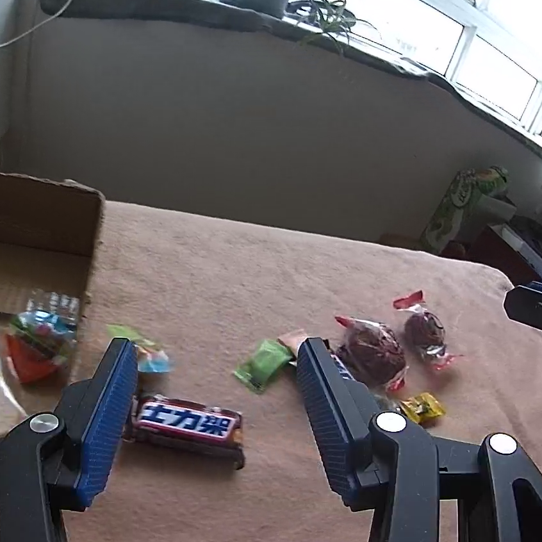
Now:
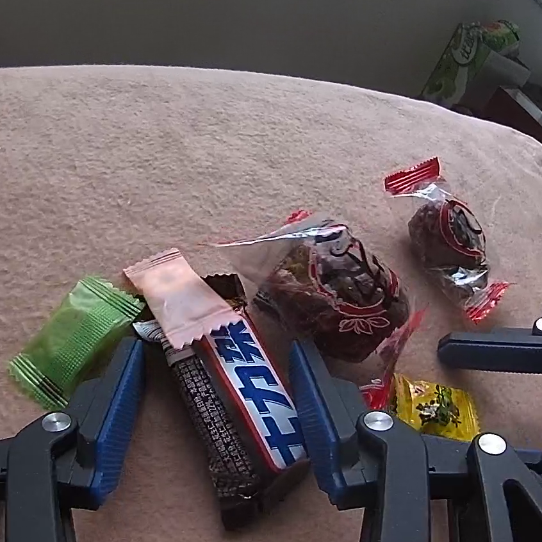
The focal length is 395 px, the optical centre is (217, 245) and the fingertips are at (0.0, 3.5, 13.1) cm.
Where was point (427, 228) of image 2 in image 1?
[413, 326]
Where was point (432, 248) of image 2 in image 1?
[415, 336]
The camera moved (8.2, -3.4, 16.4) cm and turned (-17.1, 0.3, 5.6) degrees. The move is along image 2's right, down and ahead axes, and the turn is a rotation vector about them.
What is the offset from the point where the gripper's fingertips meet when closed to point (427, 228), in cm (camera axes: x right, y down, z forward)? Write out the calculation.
Match in image 1: (413, 326)
Lens distortion: too large to triangulate
Depth by eye ≈ 16.3 cm
Right of the camera ≈ 9.7 cm
Down from the camera ≈ -0.8 cm
From the fingertips = (right, down, depth) - fingertips = (9.7, -0.8, 16.3) - (0.0, 3.5, 13.1) = (9.7, -4.3, 3.2) cm
Between the fingers? no
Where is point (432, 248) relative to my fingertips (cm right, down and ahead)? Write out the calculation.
Match in image 1: (415, 336)
Lens distortion: too large to triangulate
Depth by eye ≈ 16.4 cm
Right of the camera ≈ 10.0 cm
Down from the camera ≈ 0.1 cm
From the fingertips = (right, down, depth) - fingertips = (10.0, 0.1, 16.4) - (0.0, 3.5, 13.1) = (10.0, -3.4, 3.3) cm
Between the fingers? no
